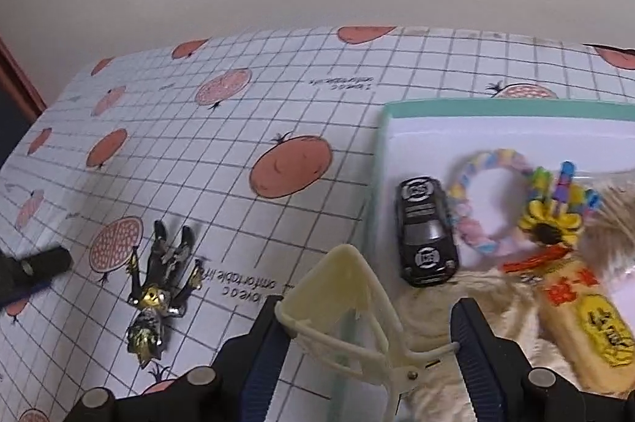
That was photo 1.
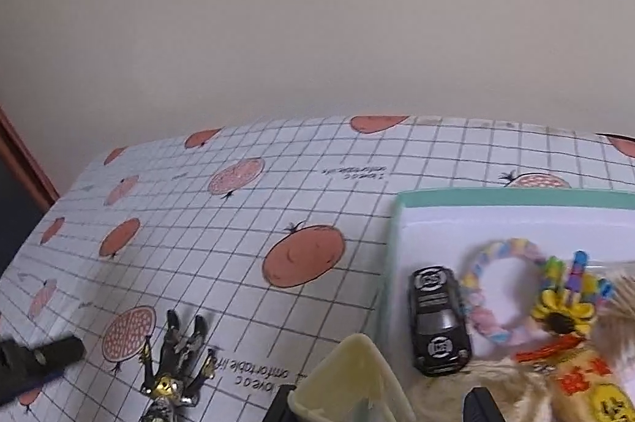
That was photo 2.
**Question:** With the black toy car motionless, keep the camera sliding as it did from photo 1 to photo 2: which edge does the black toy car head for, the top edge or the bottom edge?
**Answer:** The bottom edge.

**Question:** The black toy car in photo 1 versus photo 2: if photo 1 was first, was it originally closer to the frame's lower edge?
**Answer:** No.

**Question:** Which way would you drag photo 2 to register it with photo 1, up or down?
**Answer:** Up.

